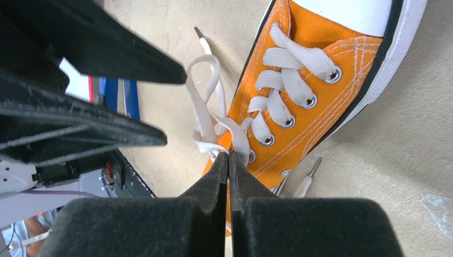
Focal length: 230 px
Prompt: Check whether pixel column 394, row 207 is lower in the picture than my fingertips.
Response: yes

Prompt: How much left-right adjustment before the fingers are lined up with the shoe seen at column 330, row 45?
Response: right: 1.9 inches

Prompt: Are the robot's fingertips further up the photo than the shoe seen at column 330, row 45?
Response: no

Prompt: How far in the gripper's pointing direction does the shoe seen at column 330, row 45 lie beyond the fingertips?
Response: 0.8 inches

